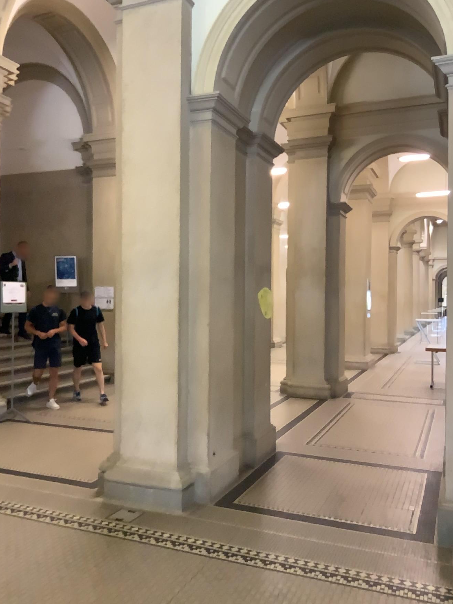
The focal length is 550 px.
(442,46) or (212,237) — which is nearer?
(442,46)

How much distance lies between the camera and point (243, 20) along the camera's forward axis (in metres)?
4.27

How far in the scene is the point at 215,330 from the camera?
15.4 ft

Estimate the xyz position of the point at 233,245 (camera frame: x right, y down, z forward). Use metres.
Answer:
(0.06, -0.49, 4.81)

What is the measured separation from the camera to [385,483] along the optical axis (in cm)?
471

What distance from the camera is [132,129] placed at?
445cm

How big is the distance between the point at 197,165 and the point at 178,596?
3.09 m

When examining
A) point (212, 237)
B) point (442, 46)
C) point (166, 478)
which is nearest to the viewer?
point (442, 46)

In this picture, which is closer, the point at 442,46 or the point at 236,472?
the point at 442,46

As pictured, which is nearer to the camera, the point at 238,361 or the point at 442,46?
the point at 442,46

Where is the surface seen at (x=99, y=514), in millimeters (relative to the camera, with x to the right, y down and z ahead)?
(-930, 1548, 4055)

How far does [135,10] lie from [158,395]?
3096 mm

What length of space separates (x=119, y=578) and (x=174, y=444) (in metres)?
1.32

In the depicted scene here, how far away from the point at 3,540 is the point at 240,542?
5.08ft

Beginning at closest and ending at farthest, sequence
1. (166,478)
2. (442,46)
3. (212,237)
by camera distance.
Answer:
(442,46)
(166,478)
(212,237)

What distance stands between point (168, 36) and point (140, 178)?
44.4 inches

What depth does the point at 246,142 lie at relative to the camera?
4.86 metres

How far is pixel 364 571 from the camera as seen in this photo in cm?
327

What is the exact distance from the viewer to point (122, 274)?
4.57m

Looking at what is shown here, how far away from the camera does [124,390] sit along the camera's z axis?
14.7 feet

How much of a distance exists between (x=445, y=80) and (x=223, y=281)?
2247mm

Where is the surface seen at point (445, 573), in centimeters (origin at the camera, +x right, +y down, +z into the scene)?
(128, 158, 326)

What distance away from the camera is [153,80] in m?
4.36
